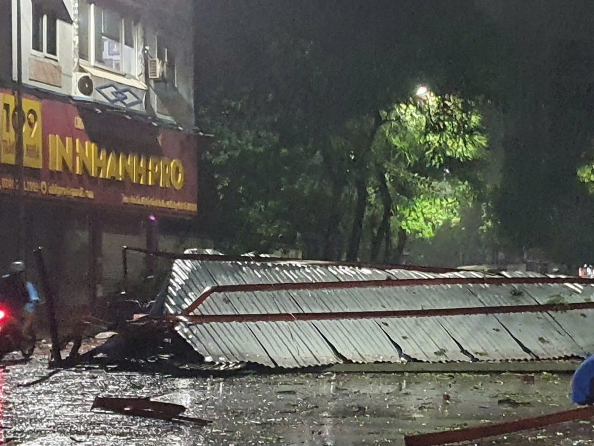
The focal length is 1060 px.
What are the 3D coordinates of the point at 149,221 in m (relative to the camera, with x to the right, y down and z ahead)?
(-5.09, -0.05, 37.60)

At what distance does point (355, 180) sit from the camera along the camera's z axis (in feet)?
130

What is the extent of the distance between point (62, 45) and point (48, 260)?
21.0 feet

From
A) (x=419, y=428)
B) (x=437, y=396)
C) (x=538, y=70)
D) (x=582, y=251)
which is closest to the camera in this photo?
(x=419, y=428)

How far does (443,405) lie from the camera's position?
1308 cm

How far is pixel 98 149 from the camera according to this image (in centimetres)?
3310

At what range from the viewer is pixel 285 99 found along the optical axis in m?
38.2

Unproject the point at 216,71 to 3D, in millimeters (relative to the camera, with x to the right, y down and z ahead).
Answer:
(-3027, -5783, 41251)

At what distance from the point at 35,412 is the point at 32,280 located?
67.4ft

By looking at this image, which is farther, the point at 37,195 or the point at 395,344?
the point at 37,195

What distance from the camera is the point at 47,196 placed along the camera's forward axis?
100 feet

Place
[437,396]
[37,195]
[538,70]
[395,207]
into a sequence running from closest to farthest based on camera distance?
[437,396] < [37,195] < [538,70] < [395,207]

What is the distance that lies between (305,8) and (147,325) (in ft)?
73.2

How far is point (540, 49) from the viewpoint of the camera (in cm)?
3722

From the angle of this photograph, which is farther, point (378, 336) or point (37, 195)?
point (37, 195)

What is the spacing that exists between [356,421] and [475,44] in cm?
2775

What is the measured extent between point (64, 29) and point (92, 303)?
27.2ft

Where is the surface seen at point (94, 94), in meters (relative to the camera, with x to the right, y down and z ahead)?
(-6.21, -3.95, 33.72)

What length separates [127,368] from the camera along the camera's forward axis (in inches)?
686

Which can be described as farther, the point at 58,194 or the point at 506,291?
the point at 58,194

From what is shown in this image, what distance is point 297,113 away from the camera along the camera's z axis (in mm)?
38017

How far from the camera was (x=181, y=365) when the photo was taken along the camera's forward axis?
56.5 feet

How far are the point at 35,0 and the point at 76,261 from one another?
310 inches
